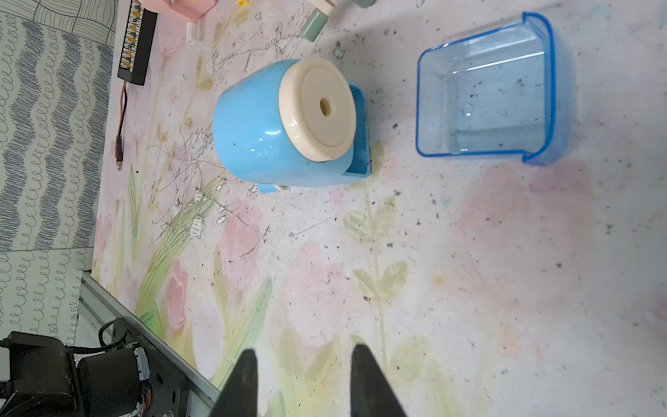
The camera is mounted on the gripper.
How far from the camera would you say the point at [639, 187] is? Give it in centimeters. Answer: 14.8
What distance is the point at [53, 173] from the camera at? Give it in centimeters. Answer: 56.4
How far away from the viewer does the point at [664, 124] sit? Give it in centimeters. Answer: 14.3
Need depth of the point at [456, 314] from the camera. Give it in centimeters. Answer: 19.4
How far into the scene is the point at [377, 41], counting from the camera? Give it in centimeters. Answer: 22.4
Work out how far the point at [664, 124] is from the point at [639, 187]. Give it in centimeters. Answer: 2.3
